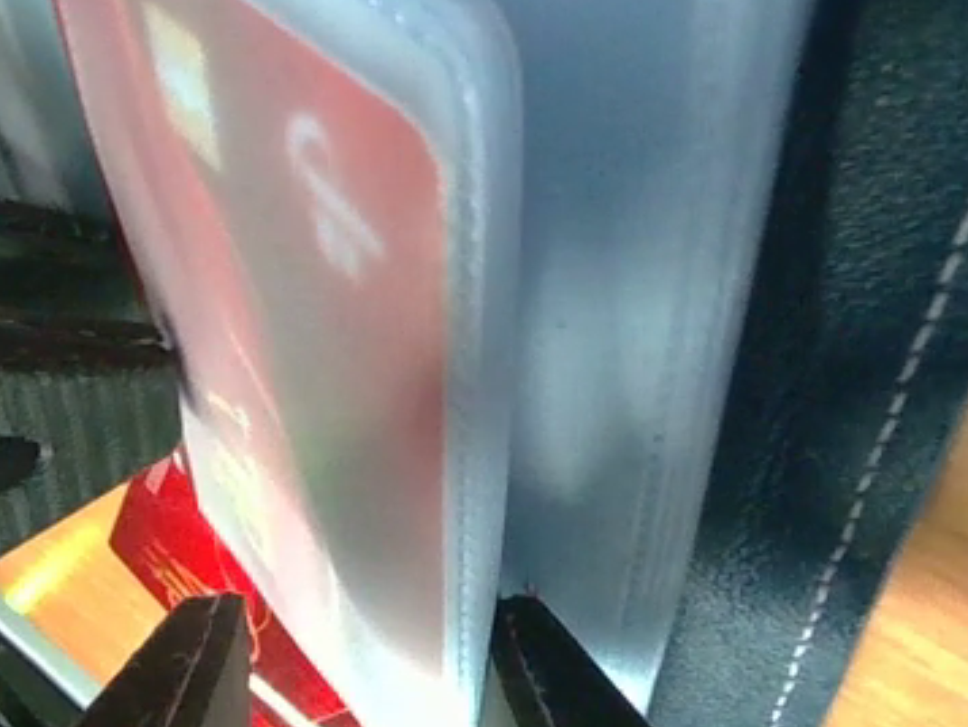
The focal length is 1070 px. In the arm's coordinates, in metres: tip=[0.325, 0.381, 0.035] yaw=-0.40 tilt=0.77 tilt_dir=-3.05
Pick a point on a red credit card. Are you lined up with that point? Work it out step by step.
Red credit card: pixel (280, 196)
Spot straight below the gripper: (397, 608)
Offset right in the picture ≈ -0.015 m
Offset up in the picture ≈ 0.039 m
Picture right, in the arm's axes = (cos(yaw), sin(yaw)) = (cos(-0.40), sin(-0.40)) = (0.921, -0.389)
Picture up, in the arm's axes = (-sin(yaw), cos(yaw)) = (0.389, 0.921)
Move = offset right * picture right + offset up * picture up = -0.015 * (0.921, -0.389) + 0.039 * (0.389, 0.921) = (0.001, 0.042) m
Goal = tip + move = (0.325, 0.381) + (0.001, 0.042) = (0.326, 0.423) m
Distance to move = sqrt(0.001^2 + 0.042^2) = 0.042 m
Lined up (within 0.02 m)? 0.042 >= 0.02, so no
